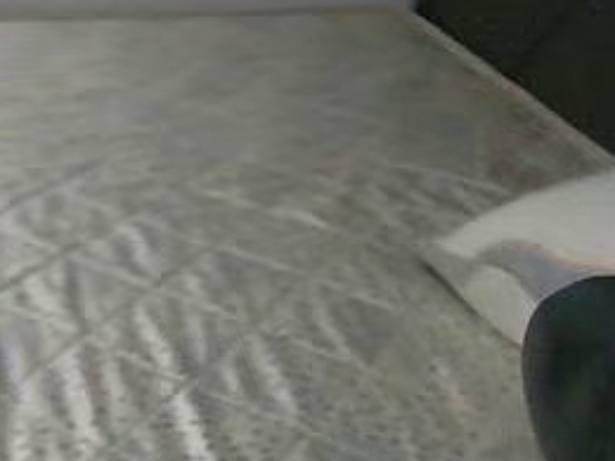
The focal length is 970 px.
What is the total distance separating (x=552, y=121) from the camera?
1209 millimetres

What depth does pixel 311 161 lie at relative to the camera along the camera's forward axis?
1056 mm

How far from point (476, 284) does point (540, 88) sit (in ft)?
1.646

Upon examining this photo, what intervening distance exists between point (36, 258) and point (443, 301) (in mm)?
356

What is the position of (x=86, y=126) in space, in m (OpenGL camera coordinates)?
(-0.251, 0.117, -1.069)

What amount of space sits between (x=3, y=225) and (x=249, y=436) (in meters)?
0.343

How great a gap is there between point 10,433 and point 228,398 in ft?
0.523

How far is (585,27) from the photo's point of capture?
46.07 inches

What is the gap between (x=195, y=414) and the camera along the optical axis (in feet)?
2.214

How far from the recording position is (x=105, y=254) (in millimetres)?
842

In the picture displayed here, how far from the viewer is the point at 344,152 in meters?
1.083

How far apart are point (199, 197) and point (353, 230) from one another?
155 millimetres

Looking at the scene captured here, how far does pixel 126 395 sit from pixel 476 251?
324 millimetres

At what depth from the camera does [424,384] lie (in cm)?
74.7

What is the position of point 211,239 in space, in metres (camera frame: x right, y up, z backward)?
(-0.090, -0.009, -0.888)

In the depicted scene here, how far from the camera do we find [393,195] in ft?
3.320

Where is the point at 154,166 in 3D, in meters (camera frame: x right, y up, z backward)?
(-0.161, 0.066, -1.002)

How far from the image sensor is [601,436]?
90 millimetres
